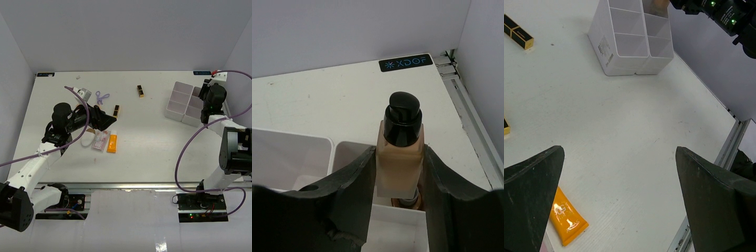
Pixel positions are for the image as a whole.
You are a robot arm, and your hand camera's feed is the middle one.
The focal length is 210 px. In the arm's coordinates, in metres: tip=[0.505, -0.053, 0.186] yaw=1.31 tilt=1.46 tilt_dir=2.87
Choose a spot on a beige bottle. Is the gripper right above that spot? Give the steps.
Beige bottle: at (399, 181)
Spot straight below the gripper: (399, 151)
Error right in the picture ≈ 0.000 m
Error up in the picture ≈ -0.018 m
Picture right, in the arm's axes = (cos(yaw), sin(yaw)) = (cos(1.31), sin(1.31)) = (0.258, 0.966)
Picture up, in the arm's axes = (-sin(yaw), cos(yaw)) = (-0.966, 0.258)
Move = error right × picture right + error up × picture up = 0.000 × (0.258, 0.966) + (-0.018) × (-0.966, 0.258) = (0.017, -0.005) m
Goal = tip + move = (0.505, -0.053) + (0.017, -0.005) = (0.522, -0.058) m
Length of the move = √(0.017² + (-0.005)²) = 0.018 m
Lined up (within 0.02 m)? 0.018 < 0.02, so yes
